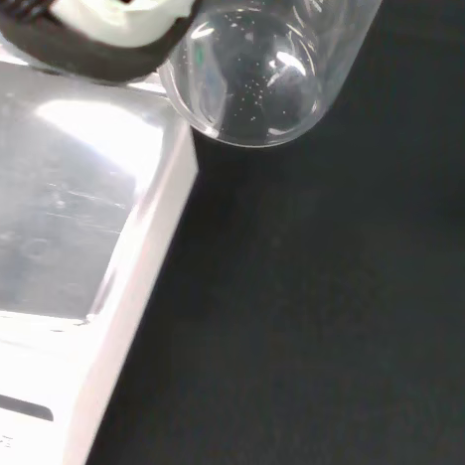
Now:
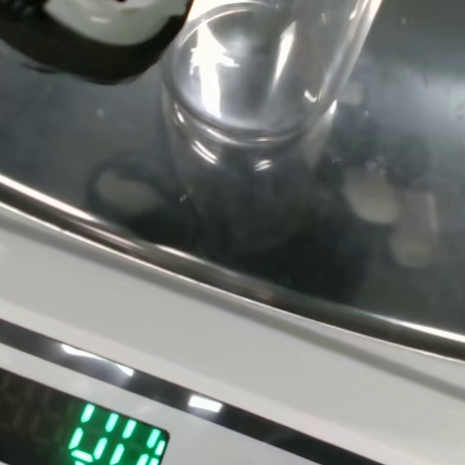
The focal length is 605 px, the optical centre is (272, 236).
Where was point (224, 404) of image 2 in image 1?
out of view
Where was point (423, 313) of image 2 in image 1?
[18, 307]
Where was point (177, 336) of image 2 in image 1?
out of view
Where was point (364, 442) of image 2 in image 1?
out of view
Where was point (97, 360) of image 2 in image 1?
out of view
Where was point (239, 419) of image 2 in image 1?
out of view
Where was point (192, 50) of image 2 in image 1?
out of view
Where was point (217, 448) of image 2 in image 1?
out of view
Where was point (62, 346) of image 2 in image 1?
out of view
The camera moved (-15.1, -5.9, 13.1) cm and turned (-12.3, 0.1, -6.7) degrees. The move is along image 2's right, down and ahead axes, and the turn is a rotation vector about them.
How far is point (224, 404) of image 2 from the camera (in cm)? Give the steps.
Match in image 1: out of view, so can't triangulate
Depth by eye ≈ 15.5 cm
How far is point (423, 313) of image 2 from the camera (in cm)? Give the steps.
Match in image 1: (18, 307)
Lens distortion: small
Without the rotation = (18, 307) rotated by (12.3, -0.1, 6.7) degrees = (17, 147)
Parallax in x = 17 − 423 = -406 px
Pixels from centre = 17 − 272 = -255 px
Depth = (focal length × move right − pixels from centre × move ahead) ÷ parallax = (605 × (-15.1) − (-255) × 13.1) ÷ (-406) = (-9135.5 − (-3340.5)) ÷ (-406) = -5795 ÷ (-406) = 14.3 cm
